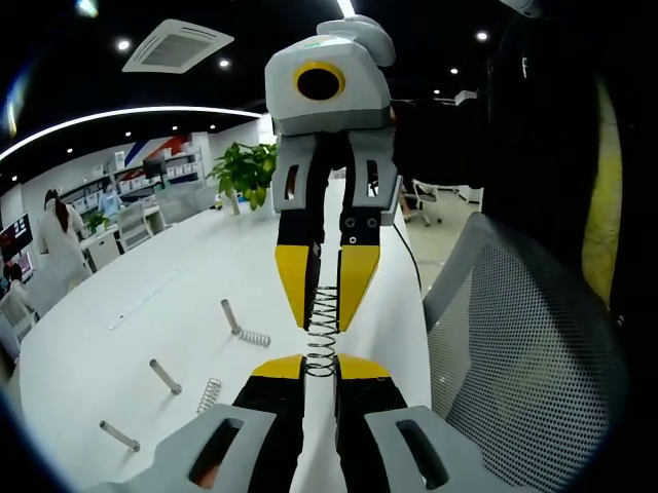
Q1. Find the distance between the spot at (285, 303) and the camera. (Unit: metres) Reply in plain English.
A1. Roughly 0.354 meters.

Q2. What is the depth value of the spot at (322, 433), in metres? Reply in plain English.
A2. Estimated at 0.156 meters.

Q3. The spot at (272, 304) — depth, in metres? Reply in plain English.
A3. 0.355 meters, roughly.

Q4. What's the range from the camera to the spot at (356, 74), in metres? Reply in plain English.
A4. The depth is 0.086 meters.

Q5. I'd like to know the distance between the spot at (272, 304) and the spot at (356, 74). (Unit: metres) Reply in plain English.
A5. About 0.340 meters.

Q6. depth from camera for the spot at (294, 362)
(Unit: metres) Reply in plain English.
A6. The spot at (294, 362) sits about 0.096 meters away.

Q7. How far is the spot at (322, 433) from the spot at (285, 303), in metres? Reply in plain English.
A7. I'd say 0.226 meters.

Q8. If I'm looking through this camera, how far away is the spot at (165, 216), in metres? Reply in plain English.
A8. The depth is 1.606 meters.

